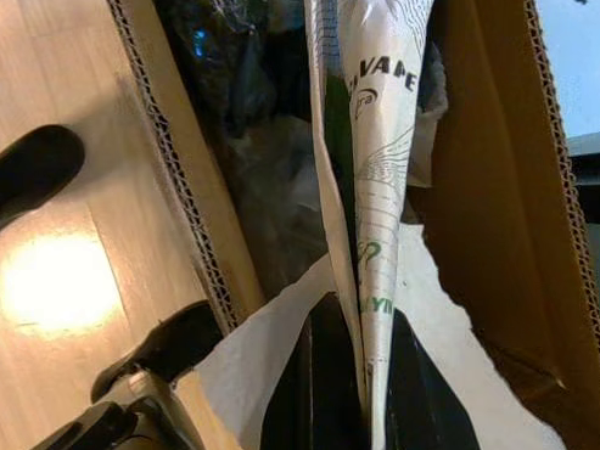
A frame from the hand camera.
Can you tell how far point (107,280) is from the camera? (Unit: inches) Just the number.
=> 24
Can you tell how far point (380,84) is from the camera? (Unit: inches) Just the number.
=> 3
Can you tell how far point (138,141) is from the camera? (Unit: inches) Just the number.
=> 24
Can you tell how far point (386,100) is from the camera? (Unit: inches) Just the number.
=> 3
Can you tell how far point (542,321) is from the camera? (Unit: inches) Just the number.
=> 12
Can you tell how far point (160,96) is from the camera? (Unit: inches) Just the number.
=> 7
